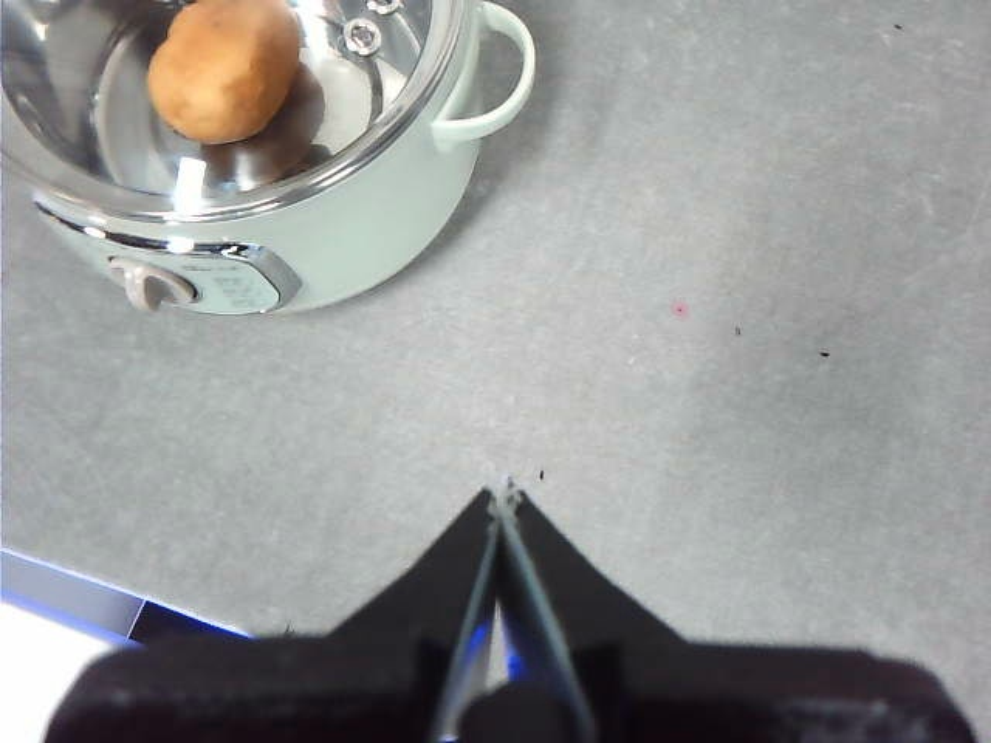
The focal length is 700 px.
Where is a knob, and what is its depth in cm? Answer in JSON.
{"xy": [149, 285], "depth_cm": 33.2}
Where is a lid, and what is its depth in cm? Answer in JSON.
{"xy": [84, 132], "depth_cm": 36.9}
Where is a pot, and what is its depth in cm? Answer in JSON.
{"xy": [290, 217], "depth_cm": 30.5}
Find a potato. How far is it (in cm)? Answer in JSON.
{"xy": [222, 73], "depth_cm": 34.6}
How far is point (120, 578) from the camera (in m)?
0.390
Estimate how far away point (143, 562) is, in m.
0.392
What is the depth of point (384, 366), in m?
0.423
